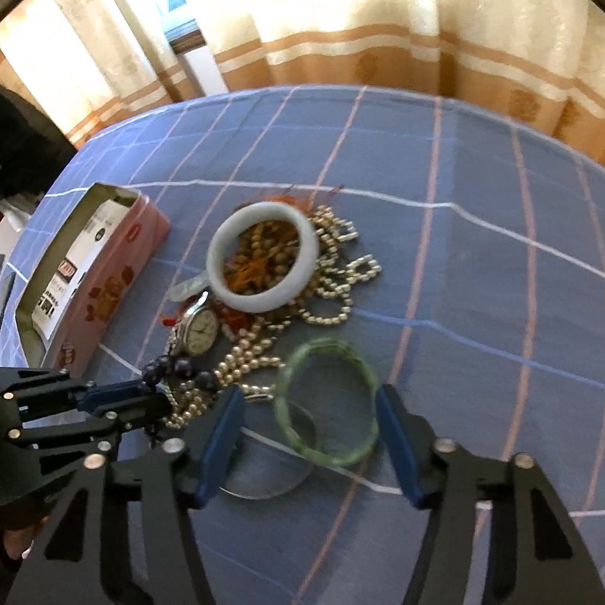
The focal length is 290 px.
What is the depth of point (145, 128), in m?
0.354
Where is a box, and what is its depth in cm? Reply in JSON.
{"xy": [64, 274], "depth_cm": 26.1}
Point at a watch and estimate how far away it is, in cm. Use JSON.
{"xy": [199, 322], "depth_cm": 17.6}
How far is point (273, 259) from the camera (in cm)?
17.7
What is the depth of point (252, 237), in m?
0.183
